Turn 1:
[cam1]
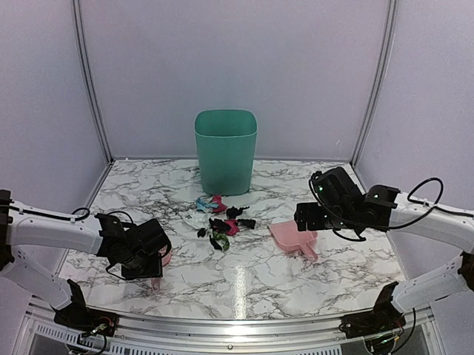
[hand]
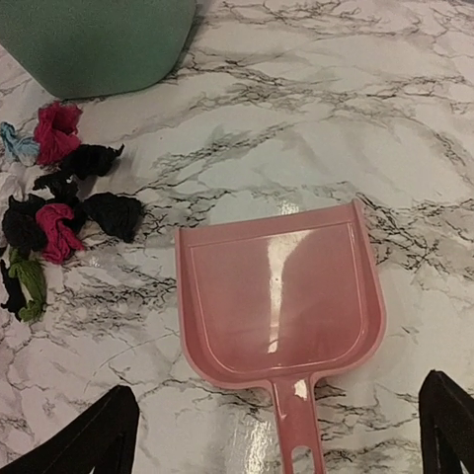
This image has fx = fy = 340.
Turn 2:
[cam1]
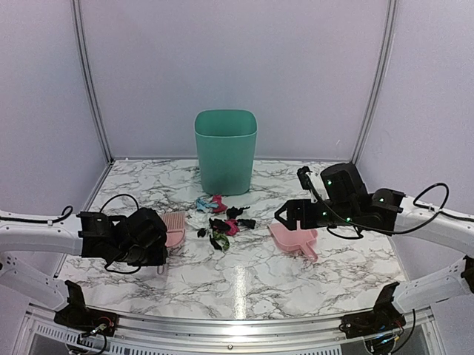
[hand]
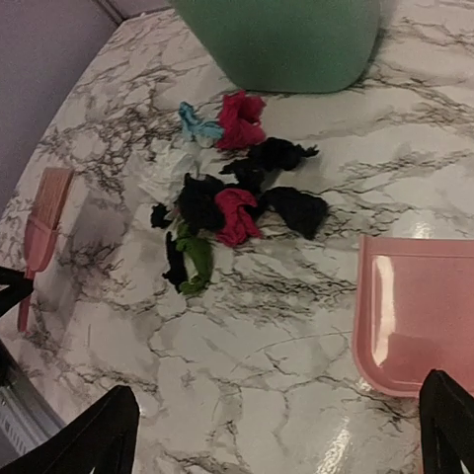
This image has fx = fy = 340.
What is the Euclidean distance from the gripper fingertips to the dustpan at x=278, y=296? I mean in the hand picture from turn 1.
~15.6cm

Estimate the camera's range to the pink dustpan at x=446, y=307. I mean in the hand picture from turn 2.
~23.5cm

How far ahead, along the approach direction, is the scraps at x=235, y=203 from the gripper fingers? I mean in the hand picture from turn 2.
~22.7cm

